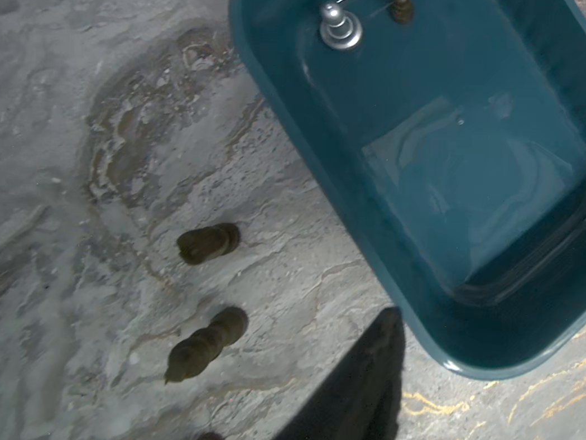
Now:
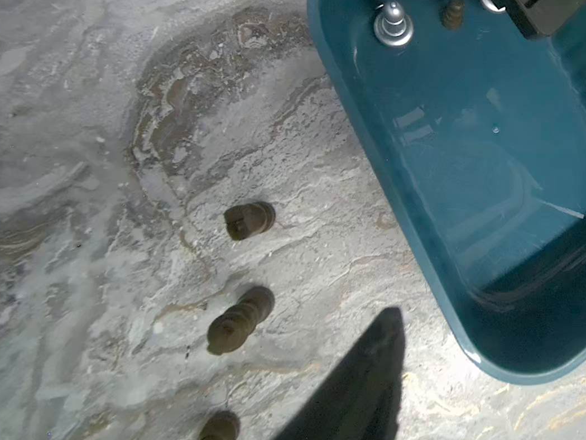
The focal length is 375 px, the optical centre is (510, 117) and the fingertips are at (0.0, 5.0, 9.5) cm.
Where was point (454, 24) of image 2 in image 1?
[405, 18]
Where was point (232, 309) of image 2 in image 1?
[197, 333]
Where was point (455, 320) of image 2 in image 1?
[418, 325]
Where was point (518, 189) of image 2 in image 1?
[489, 178]
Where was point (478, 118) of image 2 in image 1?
[441, 112]
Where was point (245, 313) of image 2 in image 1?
[207, 337]
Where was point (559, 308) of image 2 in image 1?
[542, 295]
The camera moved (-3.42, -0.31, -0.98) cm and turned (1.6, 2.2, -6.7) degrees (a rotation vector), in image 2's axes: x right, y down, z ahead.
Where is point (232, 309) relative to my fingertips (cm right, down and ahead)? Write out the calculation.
Same point in image 1: (197, 333)
Lens distortion: small
Corrected for the turn = (197, 333) rotated by (-1.6, -2.2, 6.7) degrees = (141, 314)
Disparity in x = 141 - 232 = -91 px
Pixels from centre = 141 - 510 = -369 px
Depth = (focal length · move right - pixels from centre · move ahead) / disparity = (375 · (-3.42) - (-369) · (-0.98)) / (-91) = (-1282.5 - 361.62) / (-91) = -1644.12 / (-91) = 18.1 cm
Right of the camera ≈ -13.5 cm
Down from the camera ≈ 8.6 cm
Offset = (right, down, depth) - fingertips = (-13.5, 8.6, 18.1) - (0.0, 5.0, 9.5) = (-13.5, 3.6, 8.6) cm
Between the fingers? no
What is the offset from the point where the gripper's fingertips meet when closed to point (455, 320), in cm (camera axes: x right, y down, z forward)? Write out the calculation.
Same point in image 1: (418, 325)
Lens distortion: small
Corrected for the turn = (418, 325) rotated by (-1.6, -2.2, 6.7) degrees = (376, 328)
Disparity in x = 376 - 455 = -79 px
Pixels from centre = 376 - 510 = -134 px
Depth = (focal length · move right - pixels from centre · move ahead) / disparity = (375 · (-3.42) - (-134) · (-0.98)) / (-79) = (-1282.5 - 131.32) / (-79) = -1413.82 / (-79) = 17.9 cm
Right of the camera ≈ -2.6 cm
Down from the camera ≈ 9.1 cm
Offset = (right, down, depth) - fingertips = (-2.6, 9.1, 17.9) - (0.0, 5.0, 9.5) = (-2.6, 4.1, 8.4) cm
Between the fingers? no
